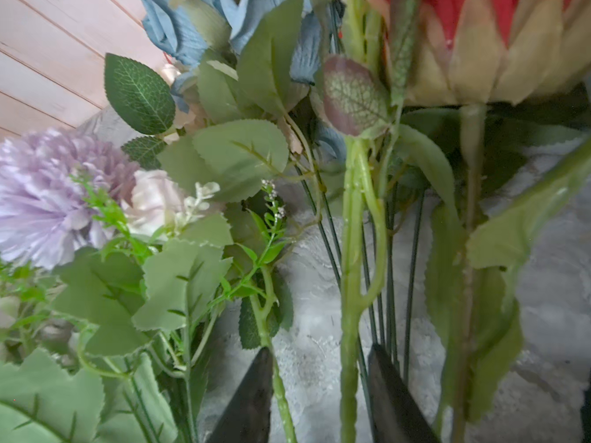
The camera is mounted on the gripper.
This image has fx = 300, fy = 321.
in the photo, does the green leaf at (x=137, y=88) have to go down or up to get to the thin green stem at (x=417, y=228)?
down
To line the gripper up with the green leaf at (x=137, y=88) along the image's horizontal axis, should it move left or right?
left
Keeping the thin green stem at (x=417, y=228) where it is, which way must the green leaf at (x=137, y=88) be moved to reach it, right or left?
right
